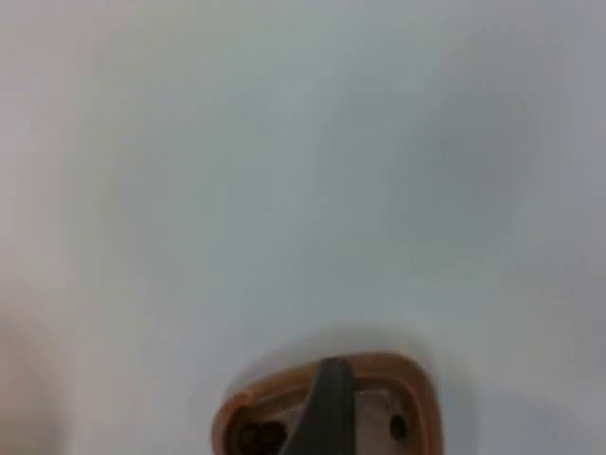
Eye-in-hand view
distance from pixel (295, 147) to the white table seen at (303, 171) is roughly 1.2 centimetres
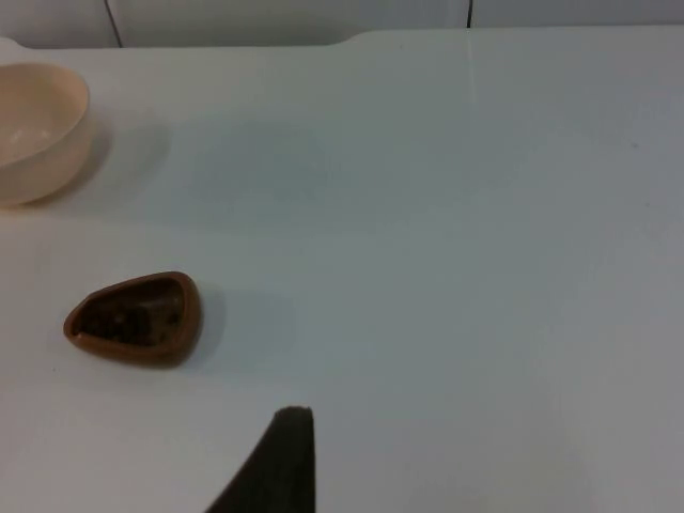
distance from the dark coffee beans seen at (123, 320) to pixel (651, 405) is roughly 36.3 centimetres
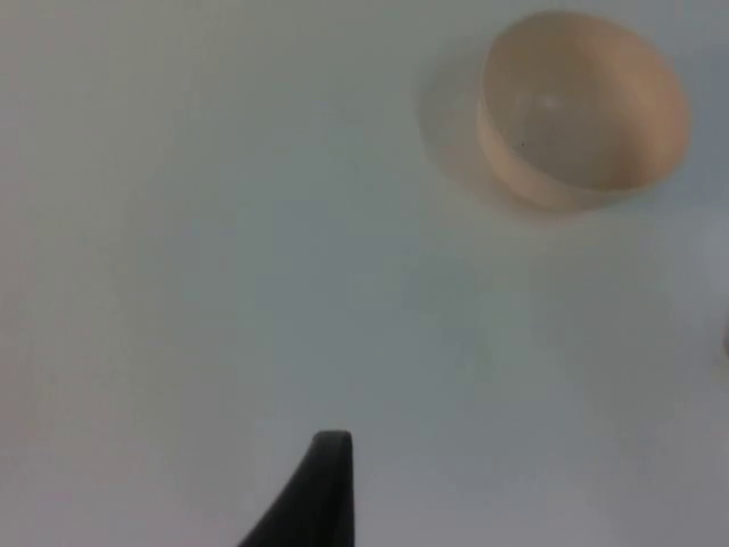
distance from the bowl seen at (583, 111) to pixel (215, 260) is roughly 29.8 centimetres
